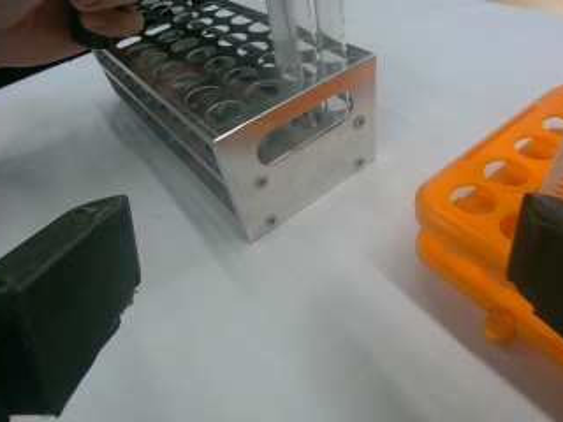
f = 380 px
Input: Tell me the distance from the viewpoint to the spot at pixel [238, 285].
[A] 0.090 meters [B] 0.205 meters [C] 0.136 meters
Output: [B] 0.205 meters
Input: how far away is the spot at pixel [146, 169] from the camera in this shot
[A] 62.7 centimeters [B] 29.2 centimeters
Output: [B] 29.2 centimeters
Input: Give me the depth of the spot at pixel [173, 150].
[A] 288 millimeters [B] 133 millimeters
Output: [A] 288 millimeters
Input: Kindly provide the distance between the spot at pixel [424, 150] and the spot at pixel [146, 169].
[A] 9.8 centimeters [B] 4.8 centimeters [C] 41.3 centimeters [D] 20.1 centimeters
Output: [D] 20.1 centimeters
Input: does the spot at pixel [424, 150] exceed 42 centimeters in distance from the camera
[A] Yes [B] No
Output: [B] No
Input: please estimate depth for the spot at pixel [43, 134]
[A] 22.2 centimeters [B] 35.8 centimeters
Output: [B] 35.8 centimeters
